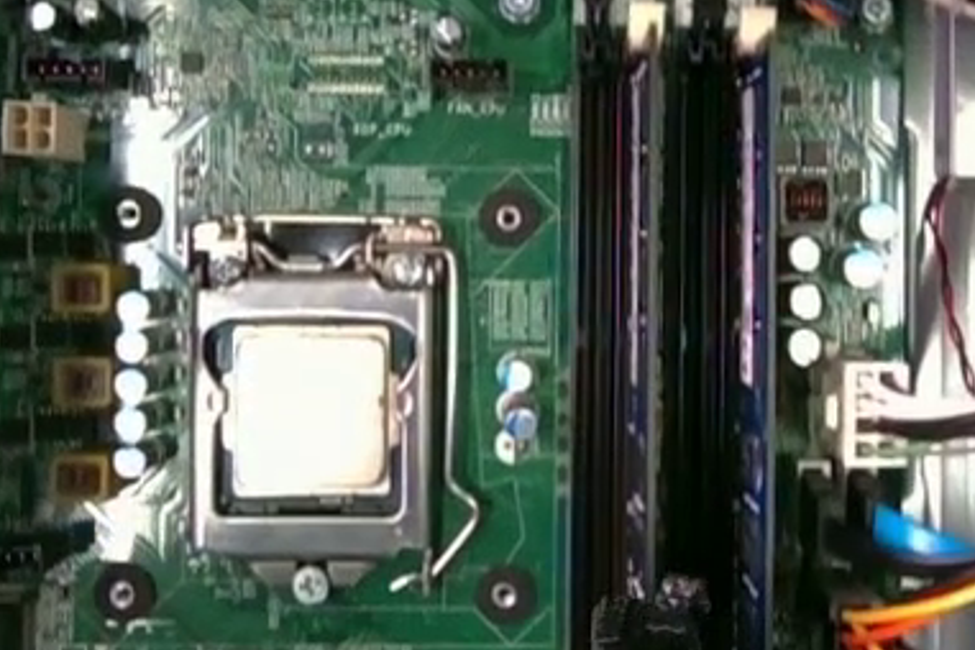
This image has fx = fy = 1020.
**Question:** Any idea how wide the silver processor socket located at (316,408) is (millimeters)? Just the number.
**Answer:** 50

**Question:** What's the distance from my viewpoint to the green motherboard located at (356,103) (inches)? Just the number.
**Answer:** 8.0

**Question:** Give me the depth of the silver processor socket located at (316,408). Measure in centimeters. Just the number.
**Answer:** 19.6

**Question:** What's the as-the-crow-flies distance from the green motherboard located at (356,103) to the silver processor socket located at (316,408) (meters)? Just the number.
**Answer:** 0.061

